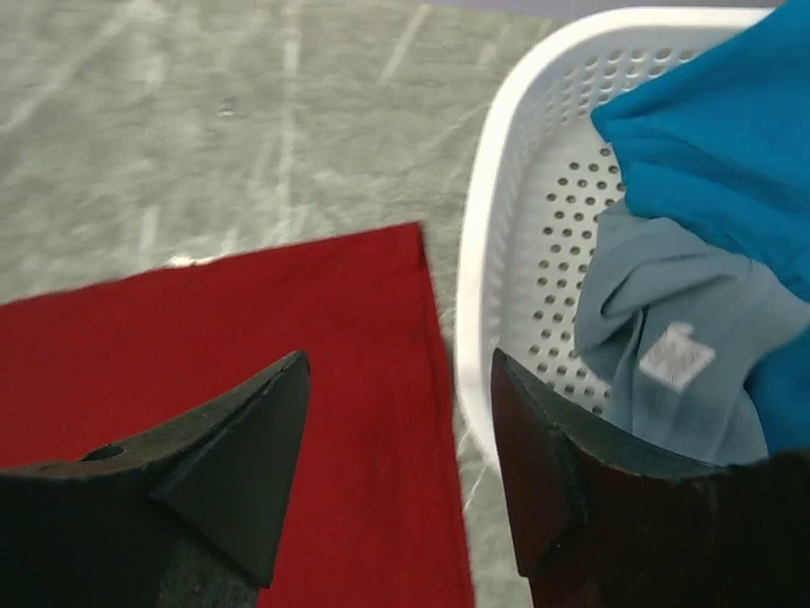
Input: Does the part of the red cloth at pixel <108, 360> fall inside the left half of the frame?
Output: yes
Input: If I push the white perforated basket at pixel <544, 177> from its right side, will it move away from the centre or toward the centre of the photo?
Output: toward the centre
